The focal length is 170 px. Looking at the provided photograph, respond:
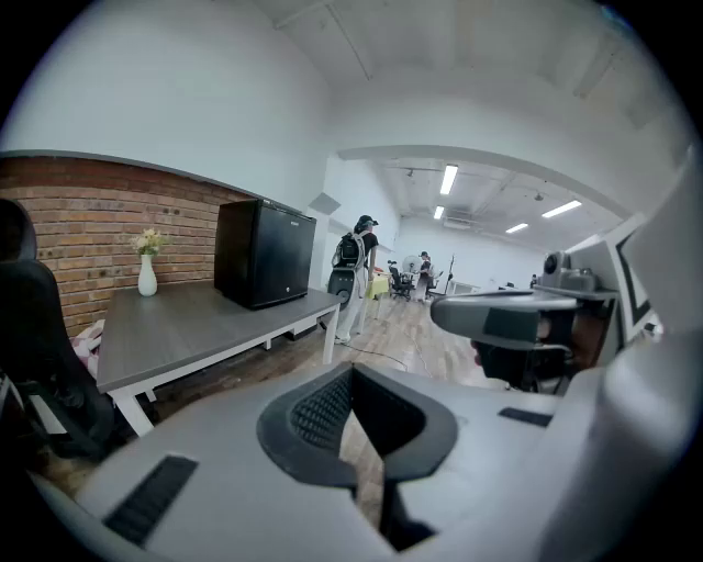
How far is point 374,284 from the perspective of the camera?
7.373ft

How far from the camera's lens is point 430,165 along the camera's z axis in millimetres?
2867

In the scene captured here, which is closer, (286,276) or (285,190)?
(286,276)

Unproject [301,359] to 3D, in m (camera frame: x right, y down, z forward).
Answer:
(-0.510, 0.805, 1.547)

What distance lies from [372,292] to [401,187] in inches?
139.22

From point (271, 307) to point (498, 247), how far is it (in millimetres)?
6699

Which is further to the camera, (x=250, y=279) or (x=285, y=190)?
(x=285, y=190)

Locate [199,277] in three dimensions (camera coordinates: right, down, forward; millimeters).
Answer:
(-1080, -20, 933)

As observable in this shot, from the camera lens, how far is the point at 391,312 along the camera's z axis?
3.556 metres

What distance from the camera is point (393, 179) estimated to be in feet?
12.402

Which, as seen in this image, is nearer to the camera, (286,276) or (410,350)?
(286,276)

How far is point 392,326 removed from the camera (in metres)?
2.772

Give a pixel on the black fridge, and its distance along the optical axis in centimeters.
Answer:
(261, 254), 66.6 centimeters

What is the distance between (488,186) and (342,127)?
3.698 meters

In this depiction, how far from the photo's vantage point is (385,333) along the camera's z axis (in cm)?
247.4

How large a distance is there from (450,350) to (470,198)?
13.716 feet

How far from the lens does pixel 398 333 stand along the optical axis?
2.551 meters

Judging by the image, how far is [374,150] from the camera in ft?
4.789
